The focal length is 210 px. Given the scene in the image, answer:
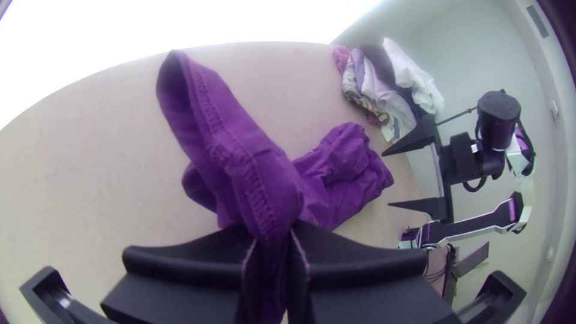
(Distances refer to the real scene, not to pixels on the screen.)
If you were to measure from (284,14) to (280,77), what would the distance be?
0.36 m

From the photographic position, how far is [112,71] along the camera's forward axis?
0.787 feet

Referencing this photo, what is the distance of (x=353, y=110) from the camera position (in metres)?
0.54

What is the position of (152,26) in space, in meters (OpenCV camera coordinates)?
(-0.246, -0.285, 0.295)

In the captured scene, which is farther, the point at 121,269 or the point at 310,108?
the point at 310,108

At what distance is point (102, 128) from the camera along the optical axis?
0.22 meters

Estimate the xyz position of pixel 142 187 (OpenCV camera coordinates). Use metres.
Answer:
(-0.175, 0.029, 0.236)

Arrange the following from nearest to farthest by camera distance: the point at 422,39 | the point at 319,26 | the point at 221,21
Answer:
the point at 221,21 → the point at 319,26 → the point at 422,39

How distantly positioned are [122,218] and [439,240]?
2.264 feet

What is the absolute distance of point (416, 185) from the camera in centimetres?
66.3

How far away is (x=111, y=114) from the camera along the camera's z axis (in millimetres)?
231

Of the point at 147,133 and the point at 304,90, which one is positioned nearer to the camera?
the point at 147,133

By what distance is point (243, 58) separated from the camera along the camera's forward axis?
0.39 meters

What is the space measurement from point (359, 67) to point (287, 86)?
26.1cm

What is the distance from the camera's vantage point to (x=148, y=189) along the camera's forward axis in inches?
9.45

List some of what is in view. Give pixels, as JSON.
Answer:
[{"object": "shirt", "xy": [240, 144]}]

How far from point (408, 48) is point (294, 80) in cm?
107.3

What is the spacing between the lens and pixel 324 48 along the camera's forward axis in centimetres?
57.0
